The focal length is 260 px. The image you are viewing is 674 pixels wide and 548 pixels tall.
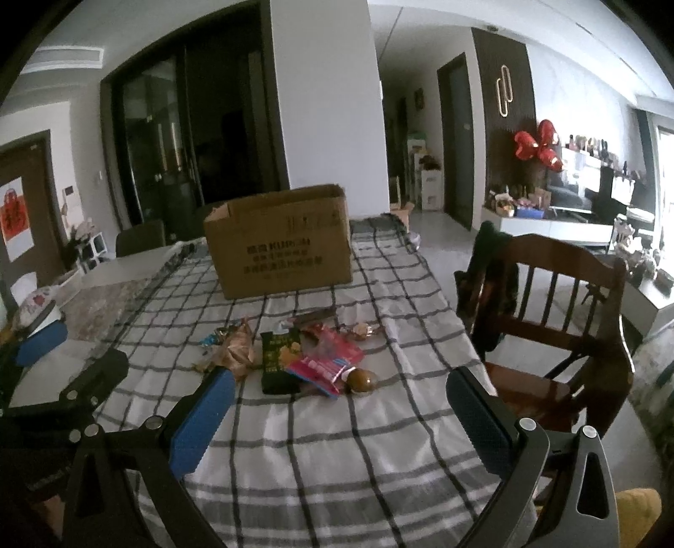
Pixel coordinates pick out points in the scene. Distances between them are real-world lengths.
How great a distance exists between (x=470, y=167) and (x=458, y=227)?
740 mm

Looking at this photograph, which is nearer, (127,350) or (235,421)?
(235,421)

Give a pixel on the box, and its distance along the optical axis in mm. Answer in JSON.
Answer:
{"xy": [280, 240], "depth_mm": 388}

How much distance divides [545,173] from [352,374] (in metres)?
2.78

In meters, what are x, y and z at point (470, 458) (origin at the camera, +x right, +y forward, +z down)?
(0.111, 0.169, 0.144)

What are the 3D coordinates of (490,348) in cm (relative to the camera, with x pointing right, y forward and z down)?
(34.5, 52.0, 13.4)

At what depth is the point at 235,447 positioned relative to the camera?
0.20 meters

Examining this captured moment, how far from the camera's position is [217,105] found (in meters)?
1.29

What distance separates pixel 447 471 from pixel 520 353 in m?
1.30

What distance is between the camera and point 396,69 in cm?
280.8

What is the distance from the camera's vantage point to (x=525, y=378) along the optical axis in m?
0.47

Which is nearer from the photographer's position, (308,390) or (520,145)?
(308,390)

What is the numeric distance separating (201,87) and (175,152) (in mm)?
523

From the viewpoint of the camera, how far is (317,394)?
0.832 feet

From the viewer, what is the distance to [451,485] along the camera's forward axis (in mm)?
151

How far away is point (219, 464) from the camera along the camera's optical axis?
0.18m

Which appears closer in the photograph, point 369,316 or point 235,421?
point 235,421

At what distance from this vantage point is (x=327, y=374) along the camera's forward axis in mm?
249
